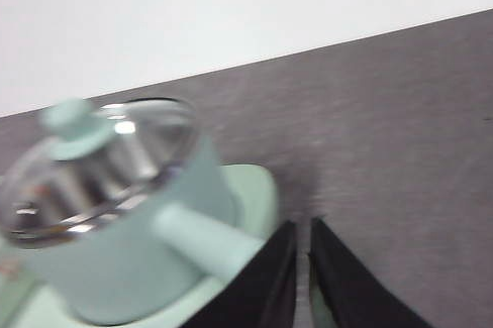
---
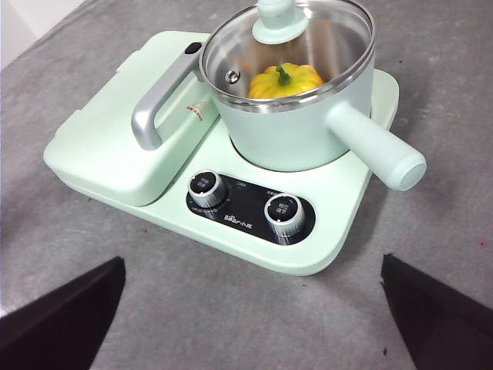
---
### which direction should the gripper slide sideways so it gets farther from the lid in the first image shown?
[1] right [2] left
[1] right

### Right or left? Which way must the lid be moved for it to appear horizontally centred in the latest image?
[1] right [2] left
[2] left

